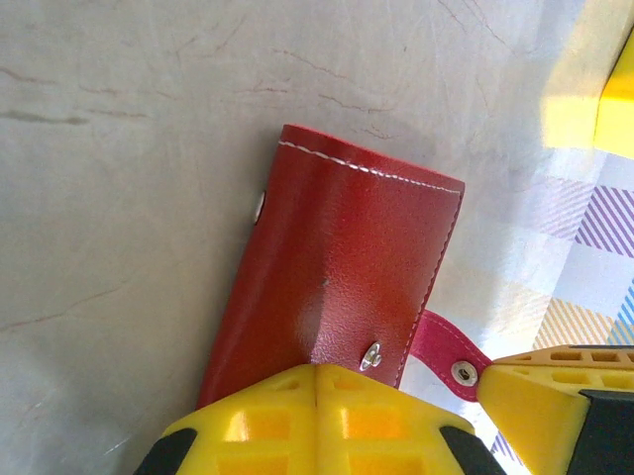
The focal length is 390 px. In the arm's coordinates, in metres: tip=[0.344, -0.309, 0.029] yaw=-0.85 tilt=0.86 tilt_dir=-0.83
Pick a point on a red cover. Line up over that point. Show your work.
Red cover: at (347, 246)
Where the gripper would land: (282, 365)
Gap right in the picture ≈ 0.009 m
Gap up in the picture ≈ 0.035 m
Picture right, in the arm's axes = (cos(yaw), sin(yaw)) = (cos(-0.85), sin(-0.85)) = (0.660, -0.751)
Picture up, in the arm's axes = (-sin(yaw), cos(yaw)) = (0.751, 0.660)
Move = gap right × picture right + gap up × picture up = 0.009 × (0.660, -0.751) + 0.035 × (0.751, 0.660) = (0.032, 0.016) m
New position = tip + move = (0.344, -0.309) + (0.032, 0.016) = (0.376, -0.293) m
Distance to move = √(0.032² + 0.016²) = 0.036 m
Lined up already (within 0.02 m)? 0.036 ≥ 0.02, so no
